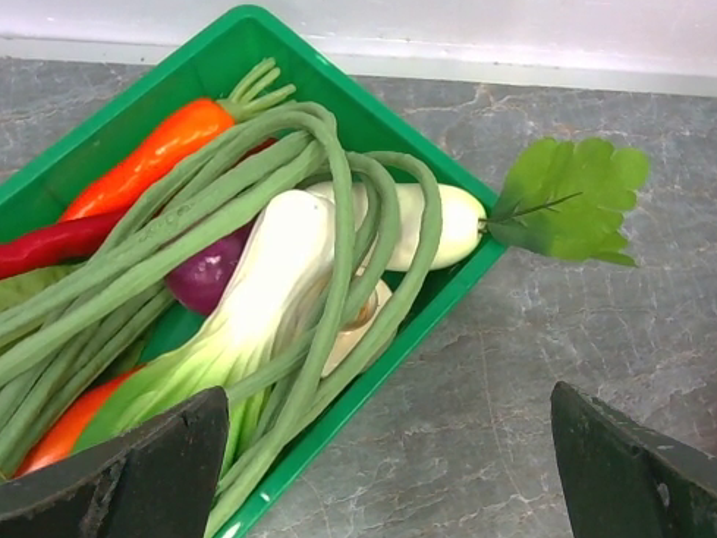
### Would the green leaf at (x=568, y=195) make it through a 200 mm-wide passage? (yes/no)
Yes

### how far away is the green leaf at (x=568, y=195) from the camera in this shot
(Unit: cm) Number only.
31.4

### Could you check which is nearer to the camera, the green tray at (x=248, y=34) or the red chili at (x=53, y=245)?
red chili

